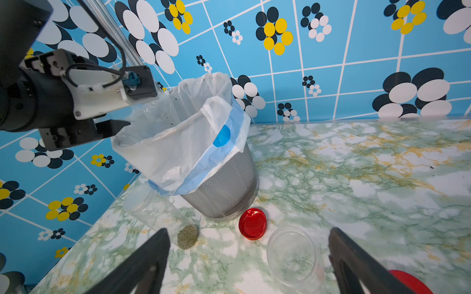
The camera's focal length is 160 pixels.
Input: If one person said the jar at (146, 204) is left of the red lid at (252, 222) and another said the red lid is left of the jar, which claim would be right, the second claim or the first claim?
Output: The first claim
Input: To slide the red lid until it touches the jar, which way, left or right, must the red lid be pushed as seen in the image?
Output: Left
